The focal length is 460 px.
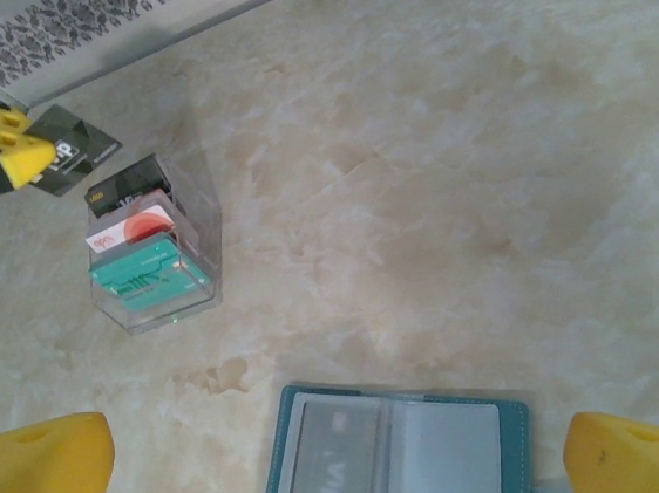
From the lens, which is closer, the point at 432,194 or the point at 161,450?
the point at 432,194

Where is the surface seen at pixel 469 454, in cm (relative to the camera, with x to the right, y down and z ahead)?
(7.4, 11.1, 23.8)

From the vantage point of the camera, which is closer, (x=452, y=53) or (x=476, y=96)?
(x=476, y=96)

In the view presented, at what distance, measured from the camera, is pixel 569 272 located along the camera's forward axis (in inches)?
10.35

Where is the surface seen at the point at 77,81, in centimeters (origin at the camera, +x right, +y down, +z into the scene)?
(-38.6, -25.3, 71.7)

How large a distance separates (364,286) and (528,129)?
155mm

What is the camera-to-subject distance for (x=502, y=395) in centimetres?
25.3

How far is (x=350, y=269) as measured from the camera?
336 mm

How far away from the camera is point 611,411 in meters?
0.226

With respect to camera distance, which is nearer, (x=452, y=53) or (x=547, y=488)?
(x=547, y=488)

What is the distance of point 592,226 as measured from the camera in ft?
0.876

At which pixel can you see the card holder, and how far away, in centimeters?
[448,457], 24.3 centimeters

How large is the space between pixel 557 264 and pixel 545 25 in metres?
0.191

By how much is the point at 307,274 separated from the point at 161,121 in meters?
0.315

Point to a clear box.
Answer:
(204, 246)

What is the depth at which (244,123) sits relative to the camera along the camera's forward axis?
46.8 cm

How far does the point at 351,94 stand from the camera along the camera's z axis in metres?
0.411

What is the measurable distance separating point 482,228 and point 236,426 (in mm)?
221

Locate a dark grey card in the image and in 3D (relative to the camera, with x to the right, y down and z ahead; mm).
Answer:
(73, 152), at (-191, -70, 347)

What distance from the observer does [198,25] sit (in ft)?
1.986
